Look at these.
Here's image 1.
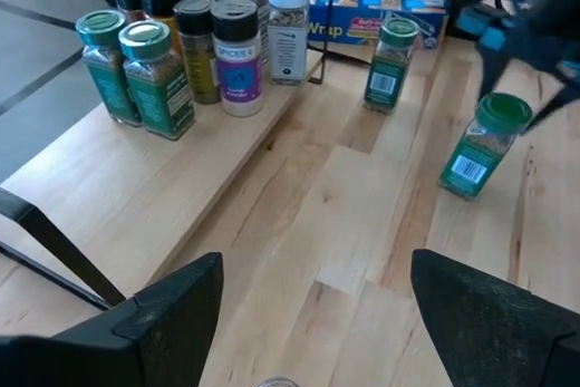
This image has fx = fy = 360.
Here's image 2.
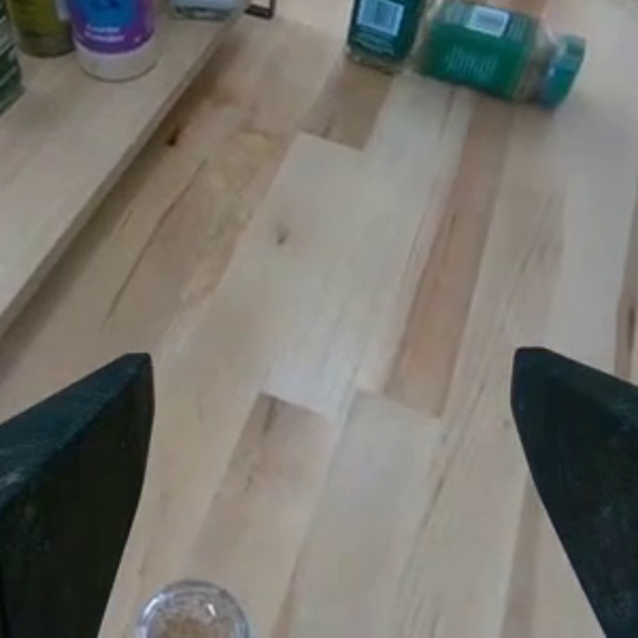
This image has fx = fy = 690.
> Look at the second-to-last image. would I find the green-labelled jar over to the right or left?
right
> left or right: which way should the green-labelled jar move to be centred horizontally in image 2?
left
